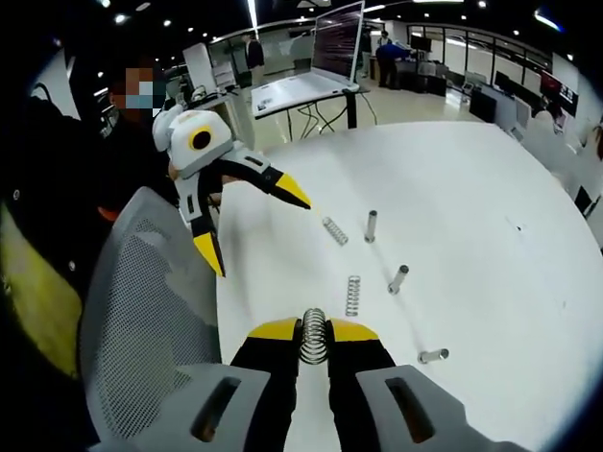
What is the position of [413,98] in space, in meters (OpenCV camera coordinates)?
(2.213, -2.606, 3.051)

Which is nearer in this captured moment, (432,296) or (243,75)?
(432,296)

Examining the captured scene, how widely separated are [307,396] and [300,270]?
0.174 m

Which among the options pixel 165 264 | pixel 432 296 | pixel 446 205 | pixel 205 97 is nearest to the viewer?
pixel 432 296

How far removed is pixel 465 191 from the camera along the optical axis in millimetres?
324

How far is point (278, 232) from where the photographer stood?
0.337m

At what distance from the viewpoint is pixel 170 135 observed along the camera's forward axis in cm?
17.3

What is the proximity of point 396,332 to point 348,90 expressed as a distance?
48.7cm

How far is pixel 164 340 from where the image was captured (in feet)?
0.618

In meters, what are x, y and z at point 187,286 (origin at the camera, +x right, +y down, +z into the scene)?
(-0.174, 0.090, 0.265)

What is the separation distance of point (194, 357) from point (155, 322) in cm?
7.4

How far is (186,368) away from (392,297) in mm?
296

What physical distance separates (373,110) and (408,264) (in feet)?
10.267

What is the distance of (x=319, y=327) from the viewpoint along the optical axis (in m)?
0.113

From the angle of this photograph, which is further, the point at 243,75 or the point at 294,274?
the point at 243,75

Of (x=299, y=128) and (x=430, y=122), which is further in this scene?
(x=299, y=128)

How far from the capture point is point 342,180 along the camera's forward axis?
0.396 meters

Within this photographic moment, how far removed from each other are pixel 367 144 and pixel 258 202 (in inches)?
12.45

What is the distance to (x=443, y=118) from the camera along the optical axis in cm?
233.7

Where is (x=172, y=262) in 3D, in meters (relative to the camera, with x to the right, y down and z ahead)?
(-0.194, 0.053, 0.258)

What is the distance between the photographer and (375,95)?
3232 mm

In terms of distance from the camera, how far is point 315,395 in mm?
171

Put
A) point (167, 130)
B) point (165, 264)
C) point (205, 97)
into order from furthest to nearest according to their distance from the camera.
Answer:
point (205, 97) > point (165, 264) > point (167, 130)
